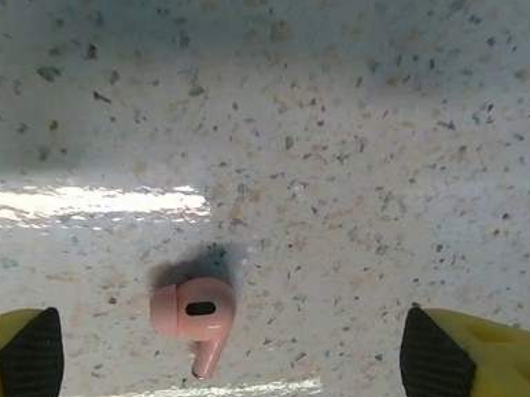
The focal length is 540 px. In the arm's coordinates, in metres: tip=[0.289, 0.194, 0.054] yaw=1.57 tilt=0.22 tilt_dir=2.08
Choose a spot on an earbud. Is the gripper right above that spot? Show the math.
Earbud: pixel (195, 309)
Where the gripper would land: (196, 218)
Gap right in the picture ≈ -0.003 m
Gap up in the picture ≈ -0.019 m
Picture right, in the arm's axes = (cos(yaw), sin(yaw)) = (cos(1.57), sin(1.57)) = (0.001, 1.000)
Picture up, in the arm's axes = (-sin(yaw), cos(yaw)) = (-1.000, 0.001)
Move = gap right × picture right + gap up × picture up = -0.003 × (0.001, 1.000) + (-0.019) × (-1.000, 0.001) = (0.019, -0.003) m
New position = tip + move = (0.289, 0.194) + (0.019, -0.003) = (0.308, 0.191) m
Distance to move = √(0.019² + (-0.003)²) = 0.019 m
Lined up (within 0.02 m)? 0.019 < 0.02, so yes
